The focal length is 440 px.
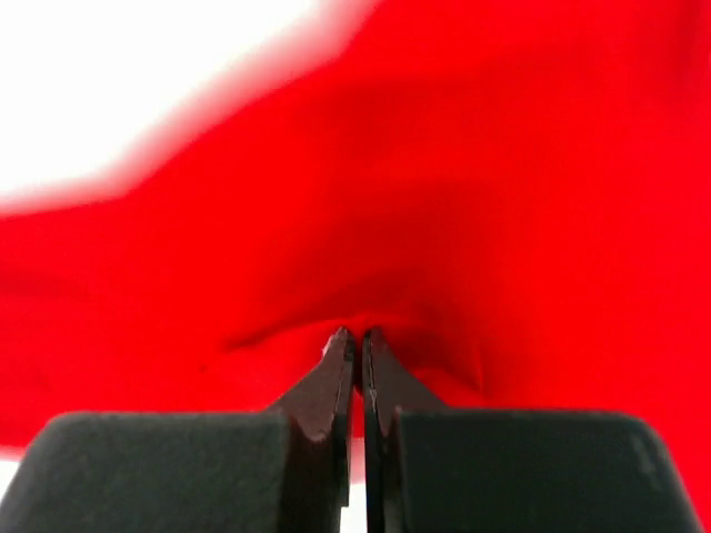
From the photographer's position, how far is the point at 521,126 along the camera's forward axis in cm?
16.1

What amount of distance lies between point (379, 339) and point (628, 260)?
0.101 metres

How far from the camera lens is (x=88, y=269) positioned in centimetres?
17.4

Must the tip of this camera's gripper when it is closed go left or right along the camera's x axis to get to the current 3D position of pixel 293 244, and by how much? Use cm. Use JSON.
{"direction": "left", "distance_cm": 2.3}

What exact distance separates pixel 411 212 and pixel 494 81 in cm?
5.8

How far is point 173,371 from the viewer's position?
0.176m

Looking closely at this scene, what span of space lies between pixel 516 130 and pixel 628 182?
0.046 meters

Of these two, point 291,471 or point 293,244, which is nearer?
point 291,471

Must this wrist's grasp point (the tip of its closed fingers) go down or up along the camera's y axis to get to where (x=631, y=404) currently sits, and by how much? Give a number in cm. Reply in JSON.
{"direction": "down", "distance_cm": 2.8}

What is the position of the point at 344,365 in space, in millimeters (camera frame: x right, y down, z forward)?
(-4, 24, 108)

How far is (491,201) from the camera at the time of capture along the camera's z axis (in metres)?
0.161

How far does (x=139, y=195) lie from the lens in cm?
17.2

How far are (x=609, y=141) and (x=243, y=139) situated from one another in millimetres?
137

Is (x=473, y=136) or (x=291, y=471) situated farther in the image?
(x=473, y=136)

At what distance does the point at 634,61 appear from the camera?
0.509ft

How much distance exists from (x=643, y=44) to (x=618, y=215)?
61 mm

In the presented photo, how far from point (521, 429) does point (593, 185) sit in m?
0.154

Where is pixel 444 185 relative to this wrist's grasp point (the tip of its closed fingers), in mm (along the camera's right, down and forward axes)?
(33, -54, 12)

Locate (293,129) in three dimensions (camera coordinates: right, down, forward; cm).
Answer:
(-2.5, -5.3, 16.4)

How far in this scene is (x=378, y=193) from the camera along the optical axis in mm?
161

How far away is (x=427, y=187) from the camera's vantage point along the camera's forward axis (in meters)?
0.160

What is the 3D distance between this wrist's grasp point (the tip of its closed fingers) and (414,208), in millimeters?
52

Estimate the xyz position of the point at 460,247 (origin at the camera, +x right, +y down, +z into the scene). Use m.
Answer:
(0.037, -0.008, 0.163)

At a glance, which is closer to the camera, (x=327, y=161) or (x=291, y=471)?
(x=291, y=471)

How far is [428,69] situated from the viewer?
0.528 ft
